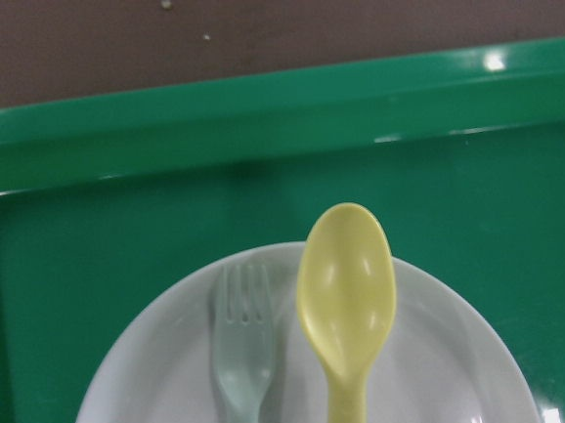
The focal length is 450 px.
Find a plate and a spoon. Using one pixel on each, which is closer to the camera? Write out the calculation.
Plate: pixel (451, 404), depth ~ 19.2 cm
Spoon: pixel (346, 277), depth ~ 16.0 cm
Compare the depths: 16.0 < 19.2
Closer: spoon
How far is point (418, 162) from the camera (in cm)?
20.7
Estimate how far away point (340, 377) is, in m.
0.151
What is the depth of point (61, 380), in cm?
19.8
